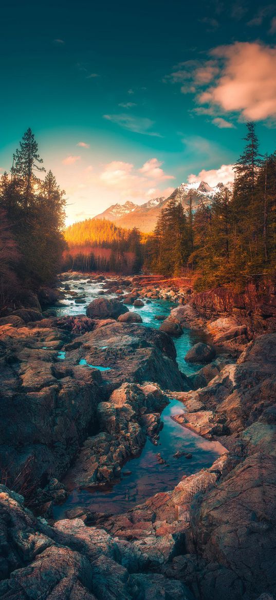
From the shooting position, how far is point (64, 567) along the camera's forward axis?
8.70ft

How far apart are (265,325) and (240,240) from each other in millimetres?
9949

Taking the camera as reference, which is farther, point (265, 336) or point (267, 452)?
point (265, 336)

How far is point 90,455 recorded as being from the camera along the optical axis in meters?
6.73

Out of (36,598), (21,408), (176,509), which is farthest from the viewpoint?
(21,408)

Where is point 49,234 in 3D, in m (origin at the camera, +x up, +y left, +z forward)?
(8.68, 11.76, 38.91)

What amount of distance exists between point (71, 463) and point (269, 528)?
4.43 meters

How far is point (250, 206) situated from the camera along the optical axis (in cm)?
2888

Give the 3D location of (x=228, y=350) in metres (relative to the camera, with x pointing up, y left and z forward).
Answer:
(-3.41, -6.12, 19.80)

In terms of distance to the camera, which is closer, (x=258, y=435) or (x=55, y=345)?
(x=258, y=435)

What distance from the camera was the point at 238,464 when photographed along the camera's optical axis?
5074mm

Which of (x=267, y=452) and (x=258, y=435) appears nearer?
(x=267, y=452)

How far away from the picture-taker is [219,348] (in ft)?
66.8

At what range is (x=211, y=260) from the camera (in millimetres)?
32719

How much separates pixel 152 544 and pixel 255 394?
6.05 meters

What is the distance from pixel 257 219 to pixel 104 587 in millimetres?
29744

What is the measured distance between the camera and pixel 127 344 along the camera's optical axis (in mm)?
13078

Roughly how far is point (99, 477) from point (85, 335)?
10.1 m

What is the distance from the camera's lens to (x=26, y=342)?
12.6 meters

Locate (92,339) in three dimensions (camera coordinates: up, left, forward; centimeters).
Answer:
(-200, 234, 1498)

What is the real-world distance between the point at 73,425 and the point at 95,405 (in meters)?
1.13

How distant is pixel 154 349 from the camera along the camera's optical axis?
12.6 m

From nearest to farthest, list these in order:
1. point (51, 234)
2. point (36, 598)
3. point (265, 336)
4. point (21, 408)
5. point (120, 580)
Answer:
point (36, 598)
point (120, 580)
point (21, 408)
point (265, 336)
point (51, 234)
